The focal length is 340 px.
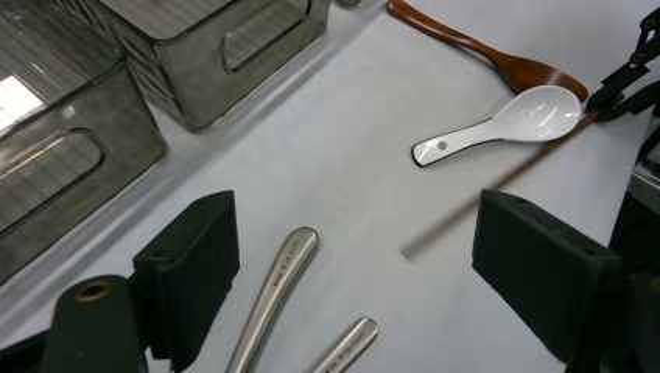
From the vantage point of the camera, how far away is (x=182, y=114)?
212 mm

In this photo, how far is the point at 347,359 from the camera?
6.92 inches

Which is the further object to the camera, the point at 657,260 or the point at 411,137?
the point at 657,260

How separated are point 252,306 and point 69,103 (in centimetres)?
12.9

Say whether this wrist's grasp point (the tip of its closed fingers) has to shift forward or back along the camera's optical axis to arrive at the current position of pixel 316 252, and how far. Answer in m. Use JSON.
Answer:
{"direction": "forward", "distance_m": 0.089}

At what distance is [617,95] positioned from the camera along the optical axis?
26.6 cm

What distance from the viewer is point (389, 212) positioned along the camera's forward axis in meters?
0.22

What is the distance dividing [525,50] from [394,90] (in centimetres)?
14.3

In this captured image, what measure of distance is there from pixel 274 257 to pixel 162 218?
71 mm

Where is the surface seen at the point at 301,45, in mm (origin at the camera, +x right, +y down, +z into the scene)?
(-21, -111, 265)

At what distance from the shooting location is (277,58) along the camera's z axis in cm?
24.7

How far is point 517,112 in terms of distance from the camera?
0.829 feet

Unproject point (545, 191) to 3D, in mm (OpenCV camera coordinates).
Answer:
(155, 4, 239)

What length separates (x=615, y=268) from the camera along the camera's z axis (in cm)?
6.3

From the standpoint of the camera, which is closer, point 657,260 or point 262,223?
point 262,223

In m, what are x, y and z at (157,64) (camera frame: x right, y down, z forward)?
(-0.089, -0.064, 0.175)

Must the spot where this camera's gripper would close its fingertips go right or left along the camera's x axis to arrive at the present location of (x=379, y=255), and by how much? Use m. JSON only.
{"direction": "right", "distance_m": 0.020}

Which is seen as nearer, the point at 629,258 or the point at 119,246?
the point at 119,246

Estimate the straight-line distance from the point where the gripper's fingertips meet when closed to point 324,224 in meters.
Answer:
0.10

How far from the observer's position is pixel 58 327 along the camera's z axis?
54mm

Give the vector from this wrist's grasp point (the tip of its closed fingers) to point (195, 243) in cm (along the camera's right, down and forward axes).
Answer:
(-3.9, 0.6, -4.1)

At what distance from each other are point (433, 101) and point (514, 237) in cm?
20.3

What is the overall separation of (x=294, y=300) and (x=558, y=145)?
23.0cm

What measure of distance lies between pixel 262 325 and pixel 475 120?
0.696ft

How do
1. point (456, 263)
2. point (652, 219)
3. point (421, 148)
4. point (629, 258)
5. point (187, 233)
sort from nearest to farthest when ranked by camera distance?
1. point (187, 233)
2. point (456, 263)
3. point (421, 148)
4. point (629, 258)
5. point (652, 219)

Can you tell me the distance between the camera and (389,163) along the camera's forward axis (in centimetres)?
23.4

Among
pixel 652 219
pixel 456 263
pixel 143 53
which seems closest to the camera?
pixel 143 53
